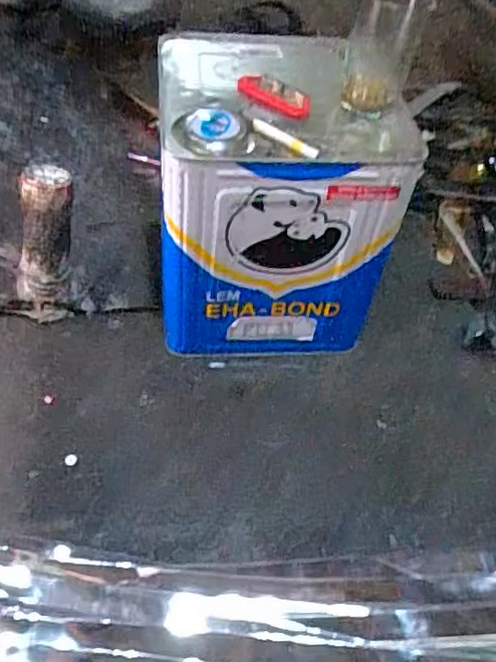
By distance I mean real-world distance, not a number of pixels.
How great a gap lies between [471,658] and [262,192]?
0.44 metres

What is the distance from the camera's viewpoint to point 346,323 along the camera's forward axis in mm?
674

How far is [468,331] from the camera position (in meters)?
0.75

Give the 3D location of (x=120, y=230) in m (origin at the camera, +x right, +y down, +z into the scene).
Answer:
(-0.172, -0.133, 0.804)

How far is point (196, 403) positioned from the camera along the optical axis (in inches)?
25.78

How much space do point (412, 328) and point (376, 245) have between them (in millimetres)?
186

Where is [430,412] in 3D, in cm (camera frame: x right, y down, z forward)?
(20.4, 9.3, 66.1)

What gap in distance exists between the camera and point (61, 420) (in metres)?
0.62

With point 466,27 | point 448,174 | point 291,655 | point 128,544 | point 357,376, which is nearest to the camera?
point 291,655

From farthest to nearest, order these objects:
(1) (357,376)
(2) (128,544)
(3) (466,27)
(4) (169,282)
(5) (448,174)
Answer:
(3) (466,27)
(5) (448,174)
(1) (357,376)
(4) (169,282)
(2) (128,544)

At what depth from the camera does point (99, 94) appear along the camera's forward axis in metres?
1.11

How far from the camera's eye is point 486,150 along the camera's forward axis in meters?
1.05

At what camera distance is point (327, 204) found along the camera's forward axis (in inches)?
21.61

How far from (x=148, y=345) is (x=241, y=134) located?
276 millimetres

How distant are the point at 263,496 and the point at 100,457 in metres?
0.17

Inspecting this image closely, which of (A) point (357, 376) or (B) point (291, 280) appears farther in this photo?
(A) point (357, 376)

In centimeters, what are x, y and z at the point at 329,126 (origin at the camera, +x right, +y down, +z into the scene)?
(7.4, -18.5, 55.9)

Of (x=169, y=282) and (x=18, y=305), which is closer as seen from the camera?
(x=169, y=282)

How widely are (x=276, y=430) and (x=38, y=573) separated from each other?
279 millimetres

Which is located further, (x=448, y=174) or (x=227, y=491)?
(x=448, y=174)

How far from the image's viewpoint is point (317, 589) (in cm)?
52.6

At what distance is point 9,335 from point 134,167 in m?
0.39

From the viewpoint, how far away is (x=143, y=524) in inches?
21.89
